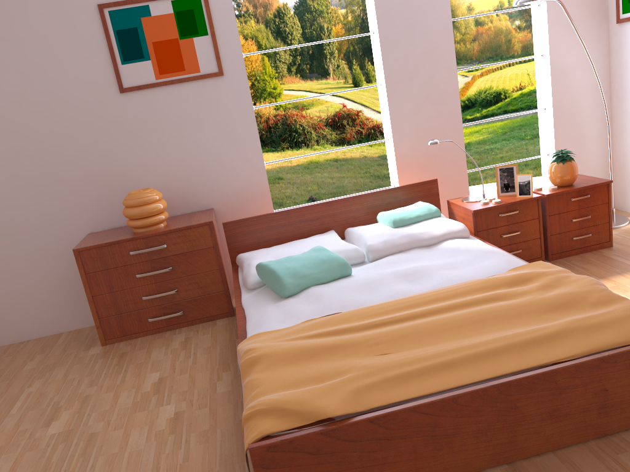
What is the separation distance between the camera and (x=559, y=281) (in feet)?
7.29

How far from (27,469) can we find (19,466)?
0.18 ft

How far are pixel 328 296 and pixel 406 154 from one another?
1577mm

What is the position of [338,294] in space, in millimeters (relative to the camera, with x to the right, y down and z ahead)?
(109, 277, 2571)

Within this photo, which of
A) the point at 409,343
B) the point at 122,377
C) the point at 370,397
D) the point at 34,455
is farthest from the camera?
the point at 122,377

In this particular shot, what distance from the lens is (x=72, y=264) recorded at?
3551 mm

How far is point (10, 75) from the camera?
10.6ft

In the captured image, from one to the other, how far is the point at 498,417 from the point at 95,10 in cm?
308

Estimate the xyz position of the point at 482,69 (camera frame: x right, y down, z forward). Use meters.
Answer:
(1.72, -1.70, 5.58)

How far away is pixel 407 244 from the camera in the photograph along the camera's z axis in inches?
119

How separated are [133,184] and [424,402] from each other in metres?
2.52

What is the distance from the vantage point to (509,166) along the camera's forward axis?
3.33m

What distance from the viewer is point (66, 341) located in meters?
3.47

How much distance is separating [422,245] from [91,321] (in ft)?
7.38

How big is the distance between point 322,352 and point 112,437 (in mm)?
1028

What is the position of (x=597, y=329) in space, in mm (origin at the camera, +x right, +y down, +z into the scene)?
(955, 317, 1843)

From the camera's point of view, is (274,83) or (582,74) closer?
(582,74)

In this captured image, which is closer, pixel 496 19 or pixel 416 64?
pixel 416 64

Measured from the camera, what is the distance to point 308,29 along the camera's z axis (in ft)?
17.9

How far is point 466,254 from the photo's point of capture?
9.30ft

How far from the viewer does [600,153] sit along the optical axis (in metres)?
4.03

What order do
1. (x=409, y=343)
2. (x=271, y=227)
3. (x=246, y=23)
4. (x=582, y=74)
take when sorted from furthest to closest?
(x=246, y=23), (x=582, y=74), (x=271, y=227), (x=409, y=343)

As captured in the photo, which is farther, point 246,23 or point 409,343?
point 246,23
